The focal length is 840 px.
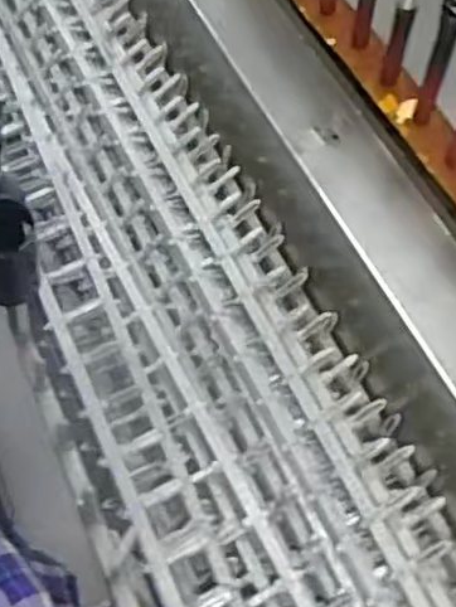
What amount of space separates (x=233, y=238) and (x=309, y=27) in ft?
0.72

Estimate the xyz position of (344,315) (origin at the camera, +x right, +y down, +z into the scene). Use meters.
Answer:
(0.112, 0.010, 0.820)

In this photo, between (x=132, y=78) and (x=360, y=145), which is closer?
(x=360, y=145)

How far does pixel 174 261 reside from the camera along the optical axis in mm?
839

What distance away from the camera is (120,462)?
728 mm

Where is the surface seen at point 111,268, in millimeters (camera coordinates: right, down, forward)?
(-115, -35, 831)

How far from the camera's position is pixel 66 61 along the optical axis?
93.9 centimetres

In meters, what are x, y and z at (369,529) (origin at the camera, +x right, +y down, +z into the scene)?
(0.118, 0.186, 0.728)

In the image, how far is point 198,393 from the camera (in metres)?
0.79

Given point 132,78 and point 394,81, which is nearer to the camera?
point 394,81

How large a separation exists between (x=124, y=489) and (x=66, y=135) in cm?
40.1

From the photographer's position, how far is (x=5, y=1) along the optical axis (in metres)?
0.99

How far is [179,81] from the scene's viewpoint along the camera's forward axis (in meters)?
0.91

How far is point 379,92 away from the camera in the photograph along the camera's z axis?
0.75m

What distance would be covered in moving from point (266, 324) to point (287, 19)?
30.0 centimetres

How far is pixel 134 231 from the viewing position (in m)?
0.86

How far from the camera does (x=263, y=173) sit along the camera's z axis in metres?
0.87

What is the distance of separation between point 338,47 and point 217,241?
22.2 cm

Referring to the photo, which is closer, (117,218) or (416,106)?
(416,106)

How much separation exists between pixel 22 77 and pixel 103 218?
0.709 feet

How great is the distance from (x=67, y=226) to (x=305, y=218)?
0.24 meters
